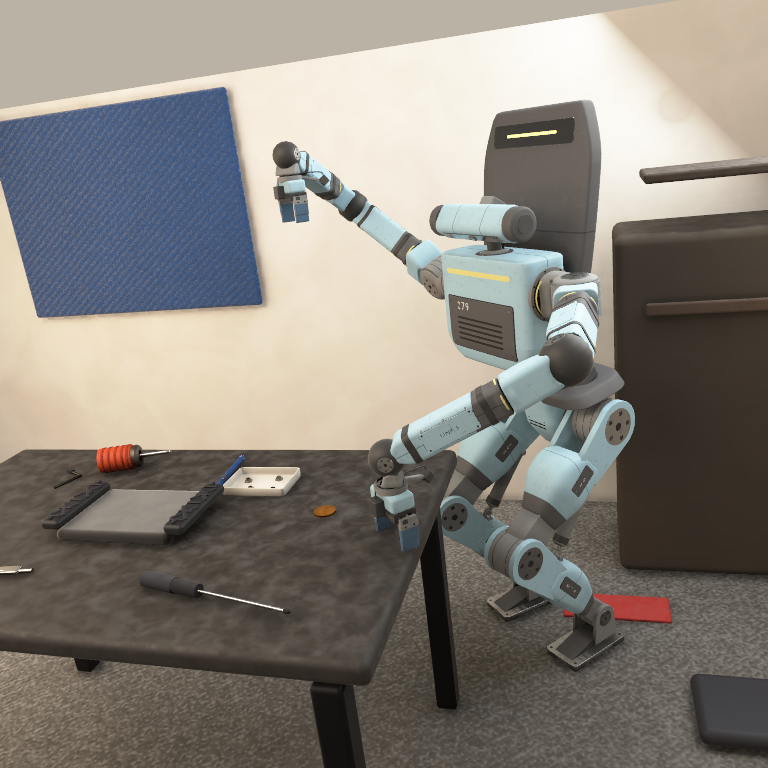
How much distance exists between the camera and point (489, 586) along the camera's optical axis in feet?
8.730

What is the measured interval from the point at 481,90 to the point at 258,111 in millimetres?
905

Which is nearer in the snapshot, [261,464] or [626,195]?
[261,464]

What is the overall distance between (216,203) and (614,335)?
1.718 m

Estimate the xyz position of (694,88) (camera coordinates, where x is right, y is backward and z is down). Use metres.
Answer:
(1.078, -2.546, -1.026)

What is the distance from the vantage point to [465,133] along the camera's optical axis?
2.792 metres

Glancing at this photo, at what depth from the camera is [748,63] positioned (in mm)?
2481

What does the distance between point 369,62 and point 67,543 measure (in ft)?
6.743

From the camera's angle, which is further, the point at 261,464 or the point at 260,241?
the point at 260,241

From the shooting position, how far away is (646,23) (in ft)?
8.264

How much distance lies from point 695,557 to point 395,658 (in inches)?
43.49

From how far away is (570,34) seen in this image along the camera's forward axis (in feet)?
8.497

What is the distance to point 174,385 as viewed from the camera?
352.2 cm

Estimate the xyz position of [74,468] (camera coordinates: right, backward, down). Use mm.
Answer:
(-894, -2119, 244)

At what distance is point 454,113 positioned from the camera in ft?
9.117

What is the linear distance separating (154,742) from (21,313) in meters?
2.322

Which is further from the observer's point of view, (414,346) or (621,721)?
(414,346)

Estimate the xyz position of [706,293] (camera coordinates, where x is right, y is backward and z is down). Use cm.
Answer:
(99.4, -226.0, -27.9)

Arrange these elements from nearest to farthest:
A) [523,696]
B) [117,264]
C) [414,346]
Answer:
[523,696]
[414,346]
[117,264]

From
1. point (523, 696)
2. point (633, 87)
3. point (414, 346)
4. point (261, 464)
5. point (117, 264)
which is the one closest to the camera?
point (261, 464)

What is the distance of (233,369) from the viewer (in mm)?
3406

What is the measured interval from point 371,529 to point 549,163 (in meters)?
1.047

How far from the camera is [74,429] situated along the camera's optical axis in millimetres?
3772
